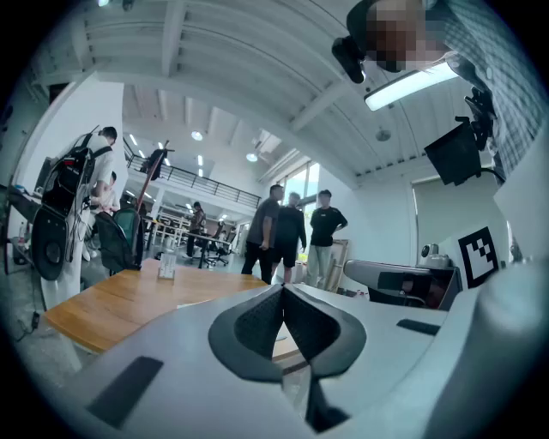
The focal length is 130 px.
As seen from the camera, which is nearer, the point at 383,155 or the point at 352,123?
the point at 352,123

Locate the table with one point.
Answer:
(120,297)

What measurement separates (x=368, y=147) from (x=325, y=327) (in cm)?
259.0

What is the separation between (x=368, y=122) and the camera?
4.505 ft

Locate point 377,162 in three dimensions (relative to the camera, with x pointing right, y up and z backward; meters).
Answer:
(1.914, 1.101, -2.045)

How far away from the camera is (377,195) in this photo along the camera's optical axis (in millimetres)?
2213

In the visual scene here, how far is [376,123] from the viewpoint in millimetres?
1348

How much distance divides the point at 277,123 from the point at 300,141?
427mm

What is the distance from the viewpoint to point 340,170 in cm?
225.3

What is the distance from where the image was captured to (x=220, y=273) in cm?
101.8

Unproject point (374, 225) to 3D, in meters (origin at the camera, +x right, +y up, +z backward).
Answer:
(1.813, -0.129, -2.148)

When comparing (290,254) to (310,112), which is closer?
(310,112)

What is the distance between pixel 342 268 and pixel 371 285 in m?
2.63

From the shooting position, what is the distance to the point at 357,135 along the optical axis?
164.0 cm

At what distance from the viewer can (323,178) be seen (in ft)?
11.46

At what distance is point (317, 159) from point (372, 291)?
7.569ft

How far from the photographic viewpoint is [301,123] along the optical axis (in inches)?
59.93

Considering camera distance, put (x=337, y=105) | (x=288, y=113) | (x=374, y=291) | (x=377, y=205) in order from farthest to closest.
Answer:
(x=377, y=205) > (x=288, y=113) > (x=337, y=105) > (x=374, y=291)
